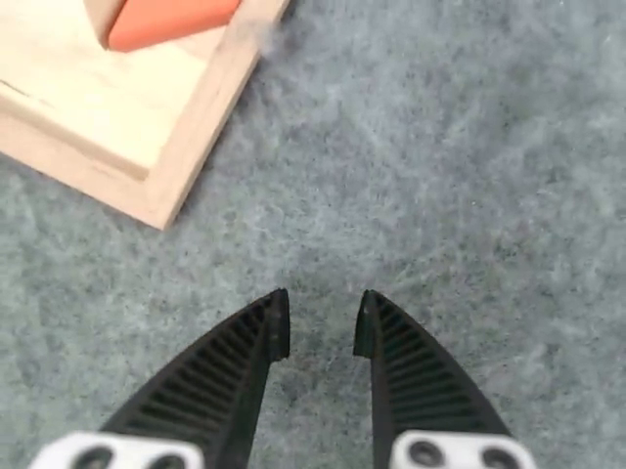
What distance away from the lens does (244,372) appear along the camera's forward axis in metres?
0.095

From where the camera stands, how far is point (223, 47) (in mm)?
123

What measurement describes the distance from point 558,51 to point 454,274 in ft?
0.268

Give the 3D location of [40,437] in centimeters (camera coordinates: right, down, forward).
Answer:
(-8.1, 5.8, 12.6)

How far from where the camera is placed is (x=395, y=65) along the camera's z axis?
139mm

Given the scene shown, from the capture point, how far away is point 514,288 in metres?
0.146

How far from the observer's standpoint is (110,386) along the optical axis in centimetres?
12.8

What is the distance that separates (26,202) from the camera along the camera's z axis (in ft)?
0.407

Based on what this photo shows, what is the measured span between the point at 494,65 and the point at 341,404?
0.118 meters

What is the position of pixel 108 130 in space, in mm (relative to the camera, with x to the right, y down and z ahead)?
(-60, -29, 124)

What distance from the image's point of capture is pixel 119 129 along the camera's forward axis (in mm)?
125

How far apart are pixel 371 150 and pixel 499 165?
1.69 inches

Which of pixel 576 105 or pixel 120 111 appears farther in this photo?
pixel 576 105

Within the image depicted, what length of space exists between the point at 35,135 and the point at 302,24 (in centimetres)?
8.1

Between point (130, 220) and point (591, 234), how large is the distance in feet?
0.488

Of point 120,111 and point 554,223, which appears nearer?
point 120,111

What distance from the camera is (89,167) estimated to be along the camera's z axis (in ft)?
0.388

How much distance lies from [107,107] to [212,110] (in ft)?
0.098

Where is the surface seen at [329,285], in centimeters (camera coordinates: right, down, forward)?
(0.2, 1.6, 13.6)

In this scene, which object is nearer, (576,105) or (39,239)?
(39,239)

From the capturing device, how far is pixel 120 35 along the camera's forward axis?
0.389 feet
